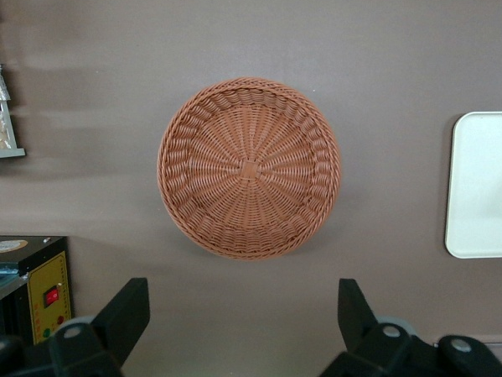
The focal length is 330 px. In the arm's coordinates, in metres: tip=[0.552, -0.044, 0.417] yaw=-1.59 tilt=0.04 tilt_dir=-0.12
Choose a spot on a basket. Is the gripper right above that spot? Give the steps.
Basket: pixel (249, 168)
Where the gripper would land: (261, 179)
Offset right in the picture ≈ -0.020 m
Offset up in the picture ≈ 0.020 m
Picture right, in the arm's axes = (cos(yaw), sin(yaw)) = (cos(-1.59), sin(-1.59)) = (-0.019, -1.000)
Picture up, in the arm's axes = (-sin(yaw), cos(yaw)) = (1.000, -0.019)
Move = offset right × picture right + offset up × picture up = -0.020 × (-0.019, -1.000) + 0.020 × (1.000, -0.019) = (0.020, 0.020) m
Target = tip + move = (0.552, -0.044) + (0.020, 0.020) = (0.572, -0.024) m
Length of the move = √(0.020² + 0.020²) = 0.028 m
Lined up (within 0.02 m)? 0.028 ≥ 0.02, so no
